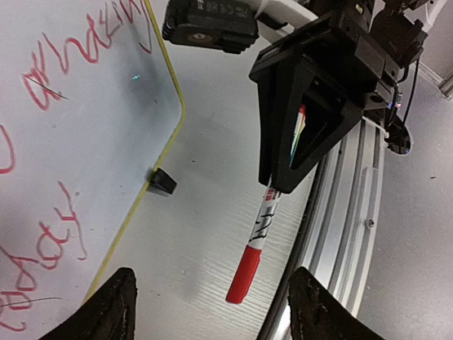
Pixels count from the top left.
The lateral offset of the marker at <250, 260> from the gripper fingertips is 22 mm to the right.
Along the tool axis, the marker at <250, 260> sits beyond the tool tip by 52 mm.
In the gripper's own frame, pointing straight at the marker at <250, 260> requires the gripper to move down.
